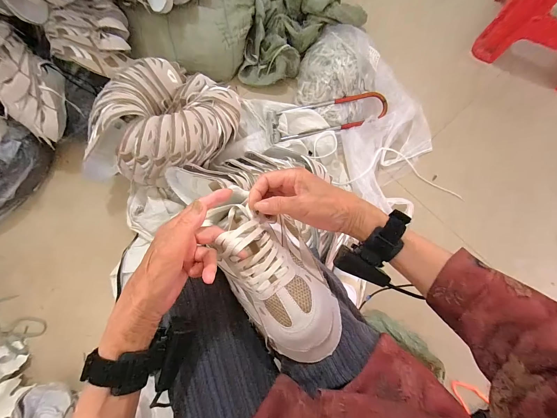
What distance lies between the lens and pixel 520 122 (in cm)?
80.7

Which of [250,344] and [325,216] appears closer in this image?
[325,216]

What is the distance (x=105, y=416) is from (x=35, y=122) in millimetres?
895

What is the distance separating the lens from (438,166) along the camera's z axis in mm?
934

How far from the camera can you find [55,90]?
0.775 m

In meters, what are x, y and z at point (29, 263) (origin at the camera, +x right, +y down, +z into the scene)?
(-0.777, 0.169, 0.768)

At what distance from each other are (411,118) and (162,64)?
80.0cm

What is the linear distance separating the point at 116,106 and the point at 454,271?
0.832 m

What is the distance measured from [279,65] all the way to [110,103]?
0.542 meters

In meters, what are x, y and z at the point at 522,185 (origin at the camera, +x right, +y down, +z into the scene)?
(0.779, -0.074, 0.786)

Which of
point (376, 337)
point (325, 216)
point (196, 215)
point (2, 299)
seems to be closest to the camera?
point (196, 215)

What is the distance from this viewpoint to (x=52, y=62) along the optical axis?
0.772m

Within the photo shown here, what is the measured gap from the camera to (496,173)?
32.33 inches

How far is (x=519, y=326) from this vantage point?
0.732 feet

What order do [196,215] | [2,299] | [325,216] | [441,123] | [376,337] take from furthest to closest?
[441,123]
[2,299]
[376,337]
[325,216]
[196,215]

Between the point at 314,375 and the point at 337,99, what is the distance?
762 mm

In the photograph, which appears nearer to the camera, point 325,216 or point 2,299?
point 325,216

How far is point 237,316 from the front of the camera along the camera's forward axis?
35.1 cm

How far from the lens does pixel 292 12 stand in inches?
34.54

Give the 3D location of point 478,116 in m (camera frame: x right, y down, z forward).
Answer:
(0.690, -0.321, 0.852)

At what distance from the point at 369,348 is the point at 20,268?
1.022 m

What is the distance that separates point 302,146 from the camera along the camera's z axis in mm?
787

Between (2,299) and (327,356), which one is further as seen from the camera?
(2,299)
